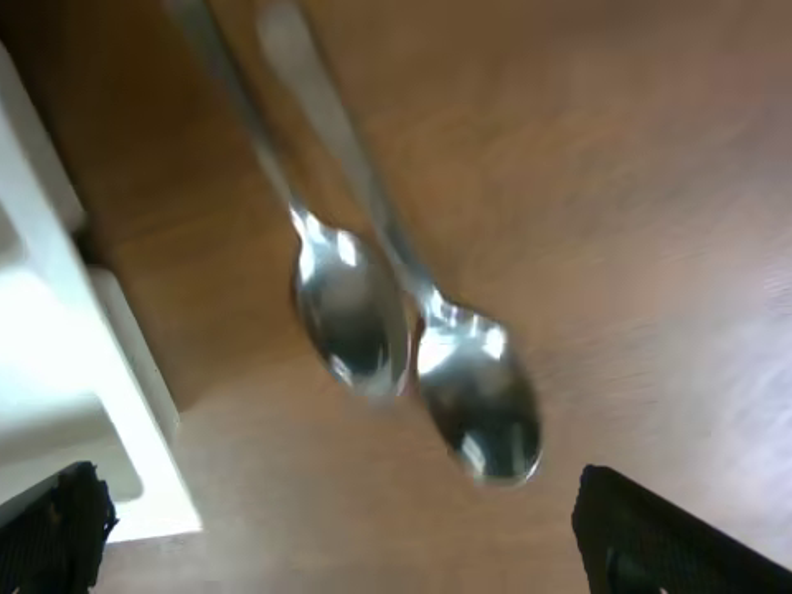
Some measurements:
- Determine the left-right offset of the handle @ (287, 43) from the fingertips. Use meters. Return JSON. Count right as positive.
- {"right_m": -0.019}
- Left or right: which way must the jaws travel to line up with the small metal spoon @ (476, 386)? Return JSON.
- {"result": "right"}
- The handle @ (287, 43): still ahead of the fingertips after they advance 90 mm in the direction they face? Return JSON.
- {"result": true}
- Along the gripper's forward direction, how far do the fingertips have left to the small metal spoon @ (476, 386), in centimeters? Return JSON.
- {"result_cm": 11.7}
